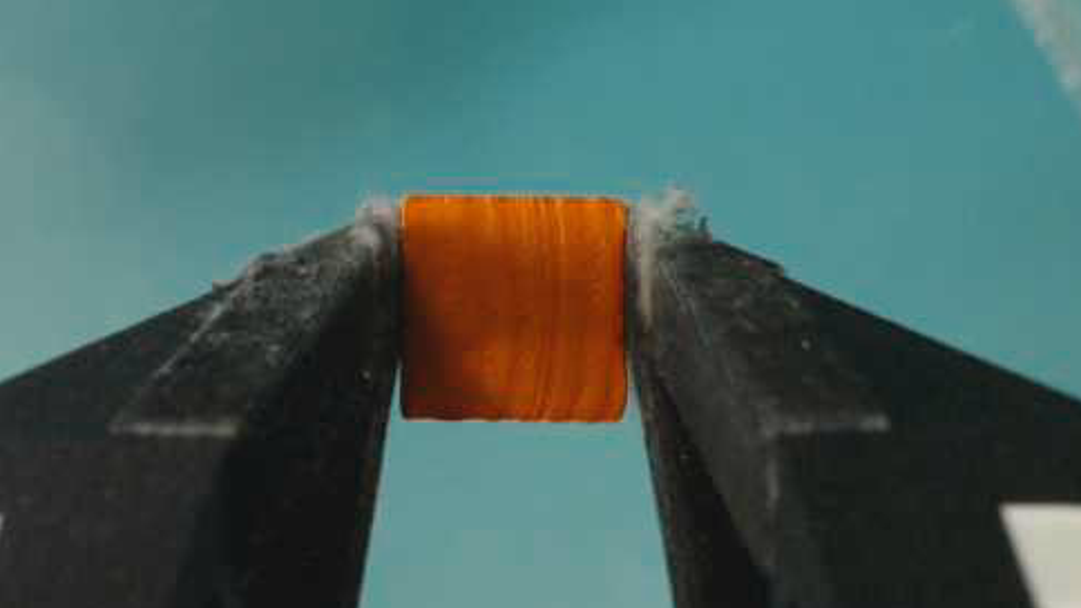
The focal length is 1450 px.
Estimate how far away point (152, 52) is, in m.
0.310
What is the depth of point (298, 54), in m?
0.310
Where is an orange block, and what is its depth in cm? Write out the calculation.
Location: (512, 278)
Edges: (514, 197), (514, 419)
Size in pixels = 419 - 197 = 222 px
Actual size ≈ 2.1 cm
Depth = focal length × actual size / size in pixels = 1450 × 2.1 / 222 = 13.7 cm
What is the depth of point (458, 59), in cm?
31.0
